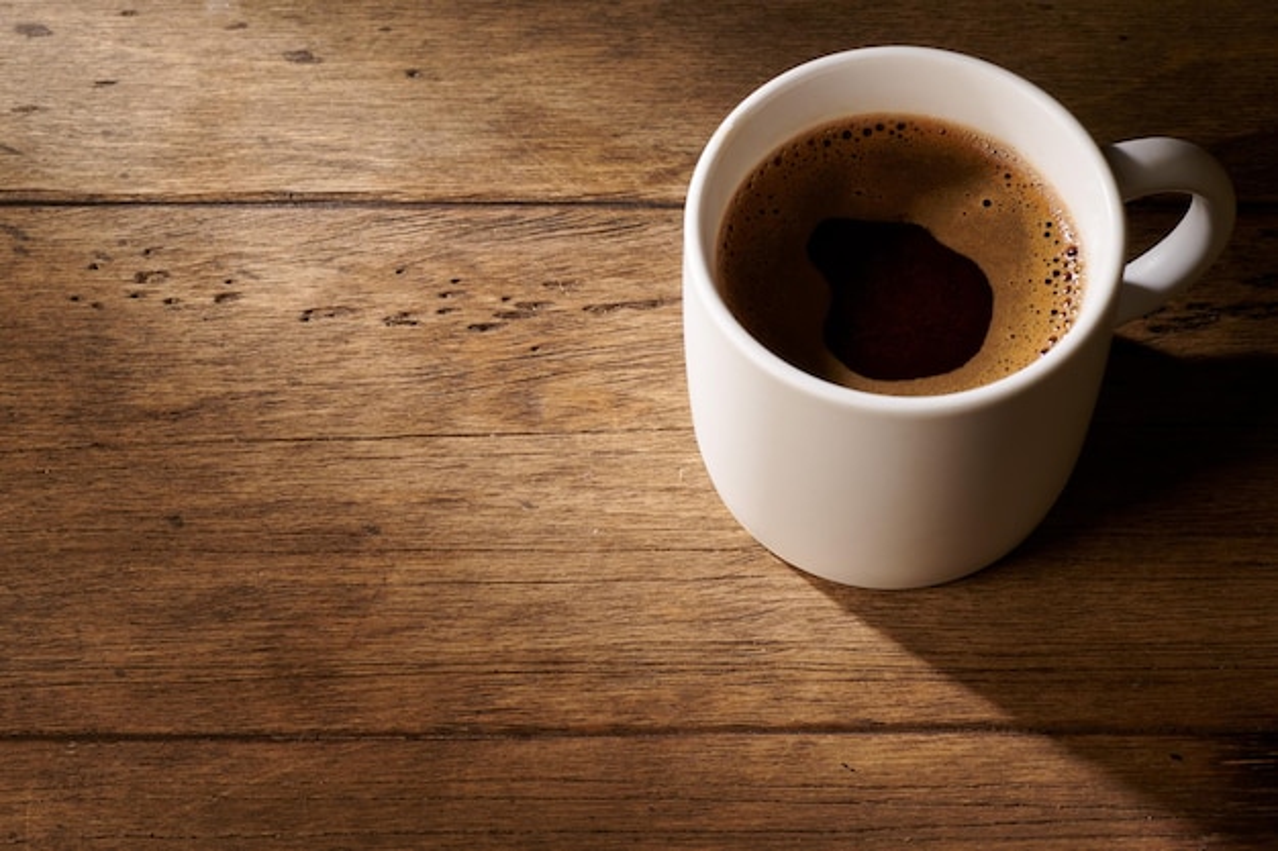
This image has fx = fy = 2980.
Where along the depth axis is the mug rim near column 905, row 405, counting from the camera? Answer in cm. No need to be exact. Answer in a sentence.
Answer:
The camera is separated from the mug rim near column 905, row 405 by 55 centimeters.
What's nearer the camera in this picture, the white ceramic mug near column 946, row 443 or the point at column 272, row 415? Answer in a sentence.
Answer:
Looking at the white ceramic mug near column 946, row 443 and the point at column 272, row 415, what sits nearer the lens is the white ceramic mug near column 946, row 443.
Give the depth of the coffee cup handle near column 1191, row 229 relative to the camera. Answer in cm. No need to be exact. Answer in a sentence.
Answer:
By my estimate, the coffee cup handle near column 1191, row 229 is 60 centimeters from the camera.
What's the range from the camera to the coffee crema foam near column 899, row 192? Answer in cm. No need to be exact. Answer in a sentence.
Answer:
The range from the camera to the coffee crema foam near column 899, row 192 is 61 centimeters.
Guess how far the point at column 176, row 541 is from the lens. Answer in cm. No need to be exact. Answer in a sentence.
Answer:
The point at column 176, row 541 has a depth from the camera of 63 centimeters.
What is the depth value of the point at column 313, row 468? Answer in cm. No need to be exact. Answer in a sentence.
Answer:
In camera coordinates, the point at column 313, row 468 has a depth of 64 centimeters.
